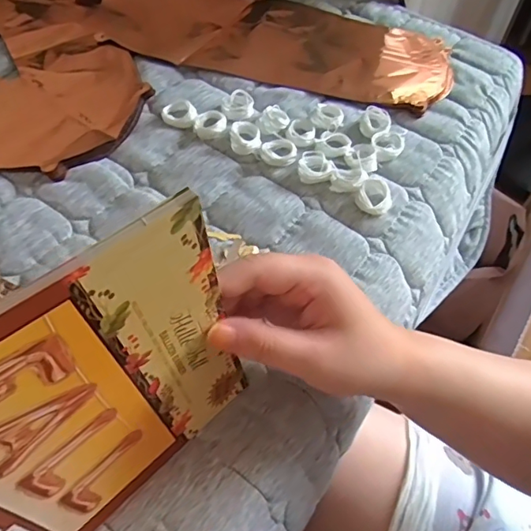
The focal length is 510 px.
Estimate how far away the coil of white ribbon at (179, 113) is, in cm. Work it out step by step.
Edges: (161, 114), (198, 114)
Actual span ≈ 3.4 cm
Apparent span = 198 − 161 = 37 px
Distance = focal length × actual span / apparent span = 510 × 3.4 / 37 = 46.9 cm
